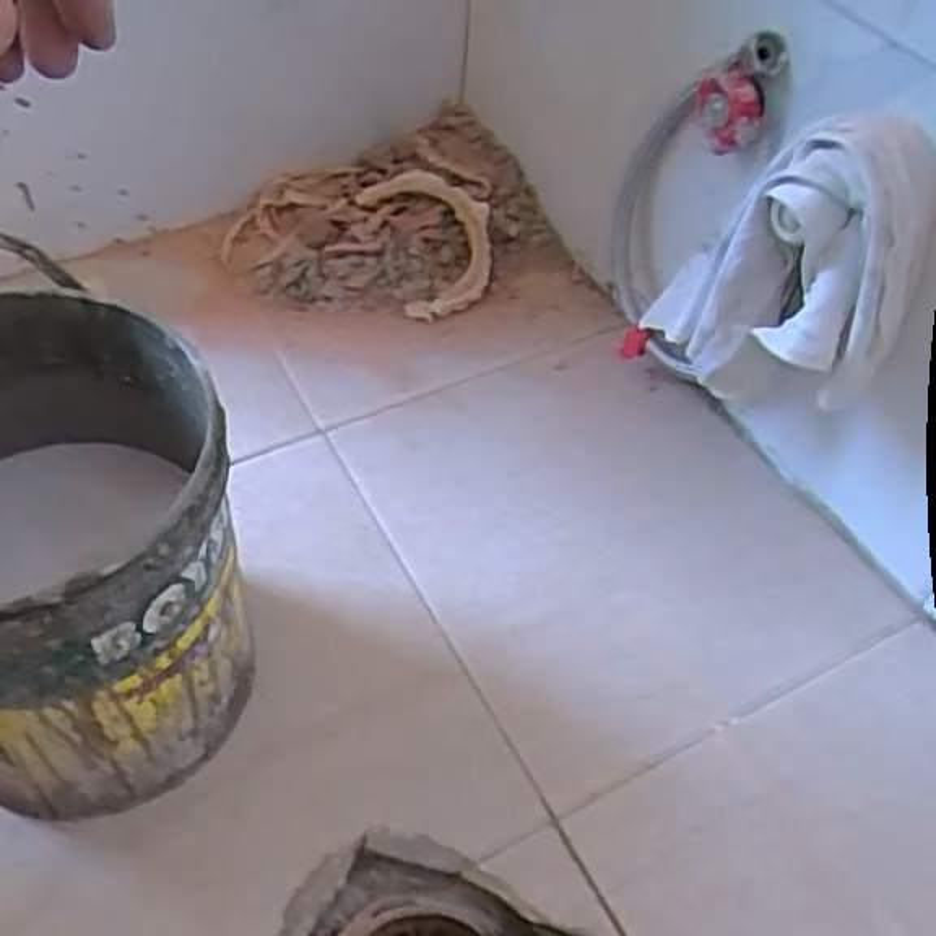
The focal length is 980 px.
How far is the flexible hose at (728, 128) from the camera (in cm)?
65.0
